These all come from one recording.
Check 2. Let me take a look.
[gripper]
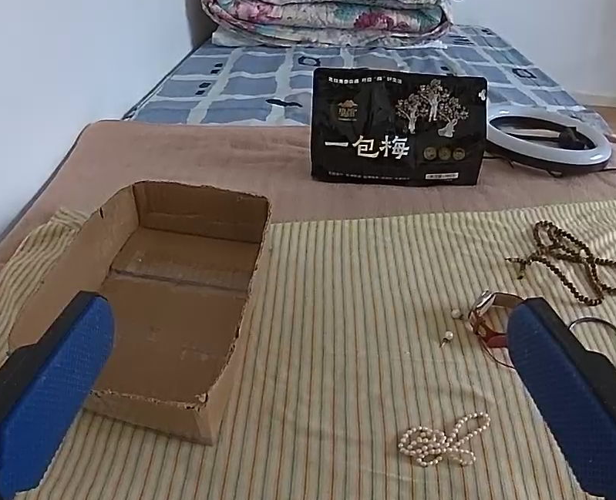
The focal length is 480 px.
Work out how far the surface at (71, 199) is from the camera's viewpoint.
581 millimeters

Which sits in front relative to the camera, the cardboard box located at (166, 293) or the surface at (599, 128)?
the cardboard box located at (166, 293)

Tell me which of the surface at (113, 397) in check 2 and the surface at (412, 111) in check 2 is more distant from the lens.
the surface at (412, 111) in check 2

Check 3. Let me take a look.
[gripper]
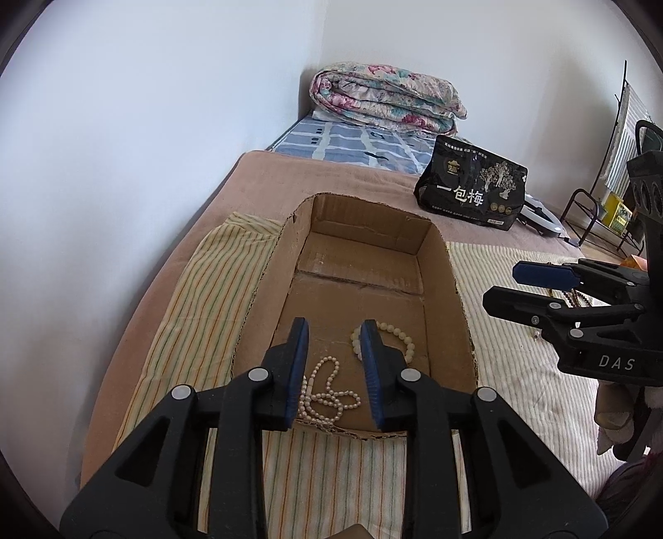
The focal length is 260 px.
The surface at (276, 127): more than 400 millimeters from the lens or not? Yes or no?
yes

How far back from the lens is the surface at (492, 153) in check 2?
696 millimeters

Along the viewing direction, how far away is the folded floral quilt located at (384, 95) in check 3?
955 millimeters

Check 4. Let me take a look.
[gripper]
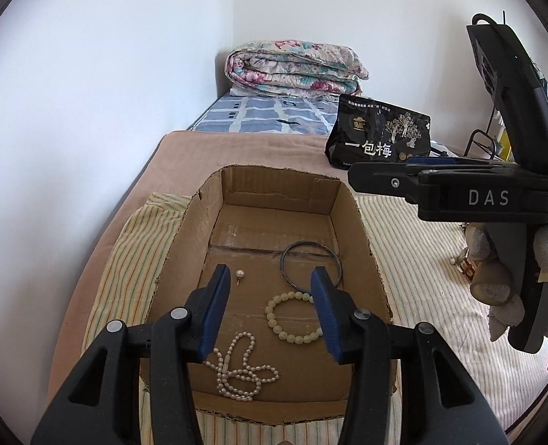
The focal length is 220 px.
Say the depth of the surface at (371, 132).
390 millimeters

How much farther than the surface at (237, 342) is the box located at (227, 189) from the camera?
122 millimeters

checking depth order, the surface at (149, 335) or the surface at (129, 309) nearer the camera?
the surface at (149, 335)

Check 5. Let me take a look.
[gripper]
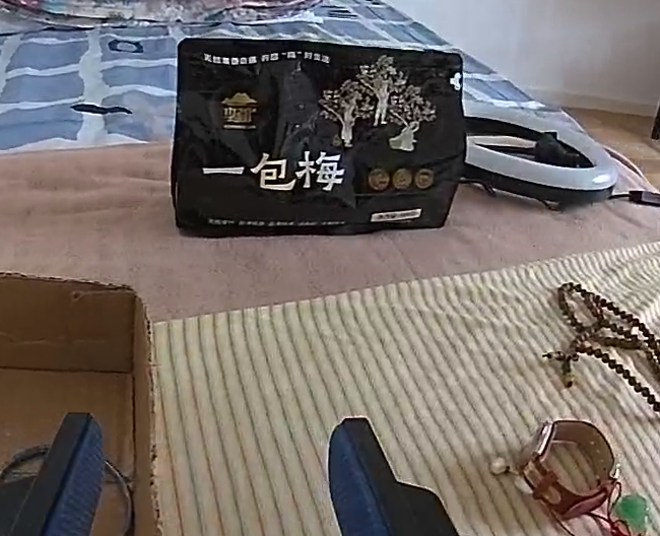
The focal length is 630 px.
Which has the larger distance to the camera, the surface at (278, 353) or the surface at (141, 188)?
the surface at (141, 188)

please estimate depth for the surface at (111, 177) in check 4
294 millimeters

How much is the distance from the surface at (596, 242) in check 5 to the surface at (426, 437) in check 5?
326 millimeters

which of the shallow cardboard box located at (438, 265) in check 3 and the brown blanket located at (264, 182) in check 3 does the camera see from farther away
the brown blanket

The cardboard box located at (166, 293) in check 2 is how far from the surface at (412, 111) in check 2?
381 millimeters

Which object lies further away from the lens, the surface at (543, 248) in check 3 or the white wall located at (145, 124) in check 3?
the surface at (543, 248) in check 3

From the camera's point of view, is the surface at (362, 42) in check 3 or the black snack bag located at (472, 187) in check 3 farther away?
the surface at (362, 42) in check 3

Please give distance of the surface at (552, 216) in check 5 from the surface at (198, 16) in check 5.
818 millimeters

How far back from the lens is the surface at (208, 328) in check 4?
74 millimeters

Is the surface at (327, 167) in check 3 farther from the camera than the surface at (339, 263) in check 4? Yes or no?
yes

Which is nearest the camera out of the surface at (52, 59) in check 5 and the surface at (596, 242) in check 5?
the surface at (596, 242) in check 5

